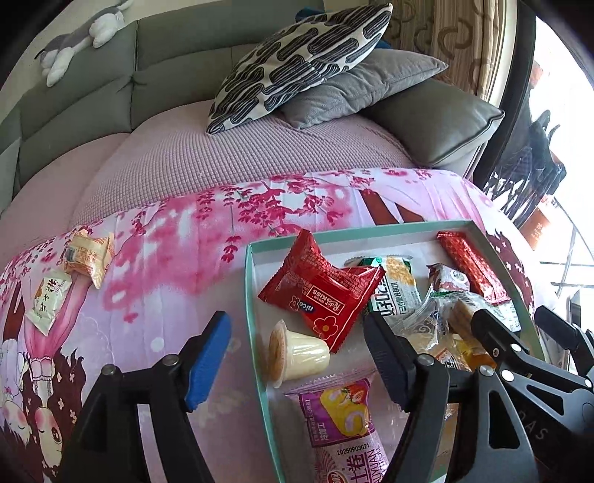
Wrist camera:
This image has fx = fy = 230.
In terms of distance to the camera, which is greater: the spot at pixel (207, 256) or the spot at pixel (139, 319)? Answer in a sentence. In this photo, of the spot at pixel (207, 256) and the spot at pixel (139, 319), the more distant one is the spot at pixel (207, 256).
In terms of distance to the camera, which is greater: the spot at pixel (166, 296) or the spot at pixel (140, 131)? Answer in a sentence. In this photo, of the spot at pixel (166, 296) and the spot at pixel (140, 131), the more distant one is the spot at pixel (140, 131).
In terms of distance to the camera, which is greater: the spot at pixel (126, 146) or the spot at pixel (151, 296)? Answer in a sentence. In this photo, of the spot at pixel (126, 146) and the spot at pixel (151, 296), the more distant one is the spot at pixel (126, 146).
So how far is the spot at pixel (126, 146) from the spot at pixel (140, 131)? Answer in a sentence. The Euclidean distance from the spot at pixel (126, 146) to the spot at pixel (140, 131) measures 4.5 inches.
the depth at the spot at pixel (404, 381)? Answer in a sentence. The z-distance from the camera to the spot at pixel (404, 381) is 2.5 inches.
